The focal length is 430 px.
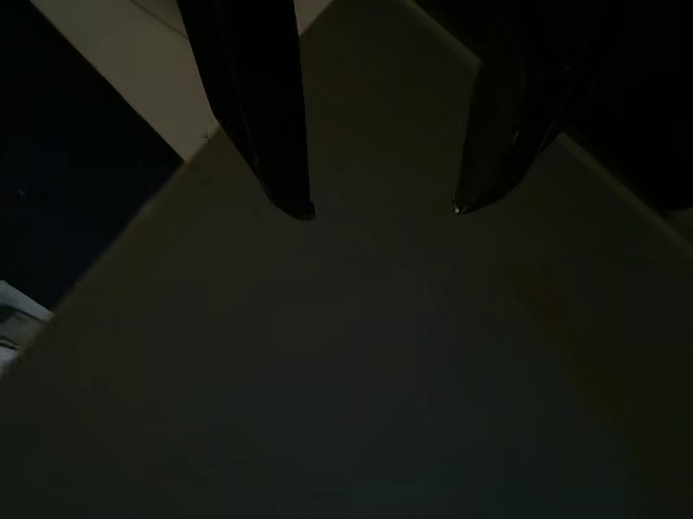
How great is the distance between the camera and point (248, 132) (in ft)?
0.254

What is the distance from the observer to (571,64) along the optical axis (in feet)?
0.220
